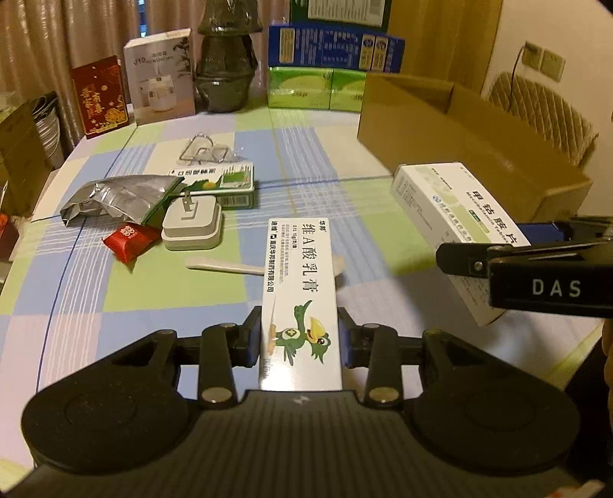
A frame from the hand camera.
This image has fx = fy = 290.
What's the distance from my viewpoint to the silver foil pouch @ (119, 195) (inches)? Seen from the camera, the silver foil pouch @ (119, 195) lies at a depth of 10.6 in.
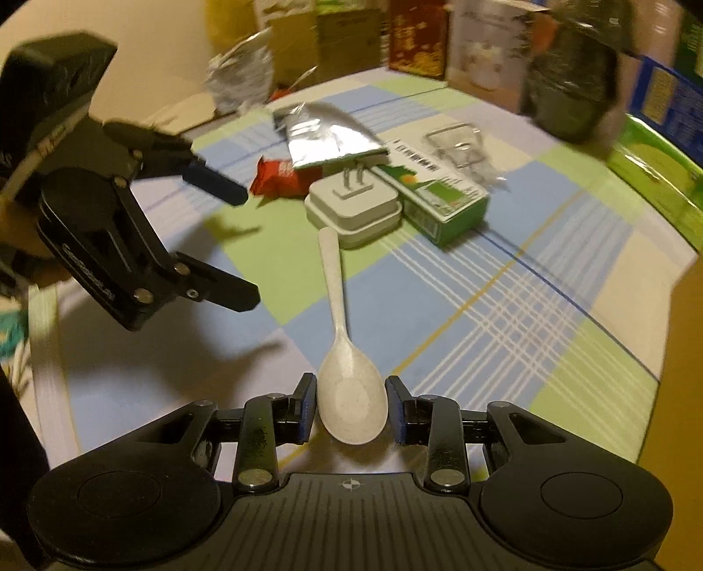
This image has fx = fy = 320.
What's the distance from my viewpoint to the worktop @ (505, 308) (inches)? Seen from the camera, the worktop @ (505, 308) lies at a depth of 8.2 in.
